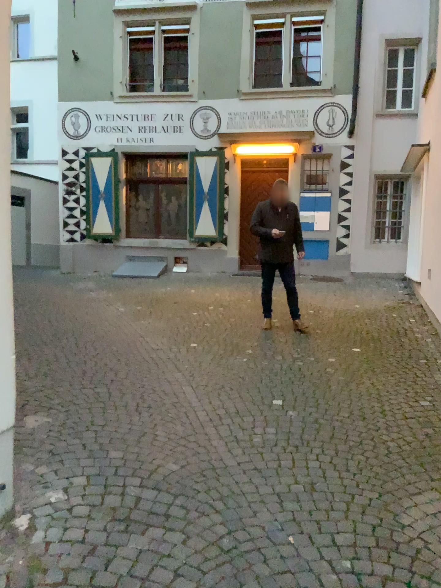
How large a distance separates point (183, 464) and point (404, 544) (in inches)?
44.1

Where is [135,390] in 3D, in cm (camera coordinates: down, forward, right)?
(76, 359, -62)

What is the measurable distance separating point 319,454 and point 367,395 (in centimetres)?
101

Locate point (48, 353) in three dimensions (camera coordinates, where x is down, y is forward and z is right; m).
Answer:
(0.57, 4.21, -1.48)

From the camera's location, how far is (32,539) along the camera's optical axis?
6.14 ft

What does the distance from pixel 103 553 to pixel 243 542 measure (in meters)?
0.56

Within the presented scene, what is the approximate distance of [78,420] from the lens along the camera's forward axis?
117 inches

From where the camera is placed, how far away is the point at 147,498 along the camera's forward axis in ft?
7.29

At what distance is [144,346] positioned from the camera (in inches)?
185

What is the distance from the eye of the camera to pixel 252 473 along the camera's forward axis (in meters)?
2.55

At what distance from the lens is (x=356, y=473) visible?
254cm

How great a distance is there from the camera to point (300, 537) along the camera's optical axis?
2041mm

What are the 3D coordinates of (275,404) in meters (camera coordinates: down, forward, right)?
(0.83, 3.46, 0.40)

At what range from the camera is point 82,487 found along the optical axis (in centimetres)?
225

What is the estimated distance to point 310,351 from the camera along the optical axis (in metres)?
4.67

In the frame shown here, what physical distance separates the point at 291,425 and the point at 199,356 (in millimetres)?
1568

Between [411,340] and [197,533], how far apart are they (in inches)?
141
